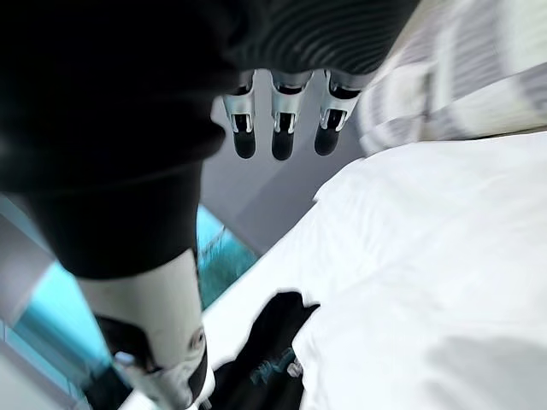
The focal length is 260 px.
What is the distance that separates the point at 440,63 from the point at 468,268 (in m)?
0.479

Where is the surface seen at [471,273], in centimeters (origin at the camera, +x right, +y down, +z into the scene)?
(20.8, 6.0, 26.1)

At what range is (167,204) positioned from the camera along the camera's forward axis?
6.4 cm

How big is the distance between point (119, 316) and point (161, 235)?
0.029 metres

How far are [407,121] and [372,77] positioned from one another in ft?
2.291

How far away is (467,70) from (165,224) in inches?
23.91

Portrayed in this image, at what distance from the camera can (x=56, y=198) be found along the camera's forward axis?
53mm

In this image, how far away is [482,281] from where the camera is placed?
245 mm

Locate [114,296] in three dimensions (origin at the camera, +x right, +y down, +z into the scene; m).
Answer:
(-0.042, 0.022, 0.070)

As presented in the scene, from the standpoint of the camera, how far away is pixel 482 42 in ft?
1.366

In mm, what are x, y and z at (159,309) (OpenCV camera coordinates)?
(-31, 28, 76)

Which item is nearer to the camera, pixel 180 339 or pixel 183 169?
pixel 183 169

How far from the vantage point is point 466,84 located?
0.464 m

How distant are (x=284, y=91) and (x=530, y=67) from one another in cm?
41.8

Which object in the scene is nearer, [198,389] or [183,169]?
[183,169]

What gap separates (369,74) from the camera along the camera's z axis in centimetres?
8.3

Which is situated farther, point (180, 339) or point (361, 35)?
point (180, 339)

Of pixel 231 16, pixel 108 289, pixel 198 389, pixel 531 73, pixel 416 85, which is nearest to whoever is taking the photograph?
pixel 231 16

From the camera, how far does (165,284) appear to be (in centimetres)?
7.4

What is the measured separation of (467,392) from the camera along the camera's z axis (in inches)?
7.25

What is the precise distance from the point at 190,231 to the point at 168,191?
0.66 inches

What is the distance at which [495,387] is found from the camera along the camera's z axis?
0.574 ft

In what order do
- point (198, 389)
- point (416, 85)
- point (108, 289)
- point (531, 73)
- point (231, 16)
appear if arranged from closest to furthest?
point (231, 16) → point (108, 289) → point (198, 389) → point (531, 73) → point (416, 85)
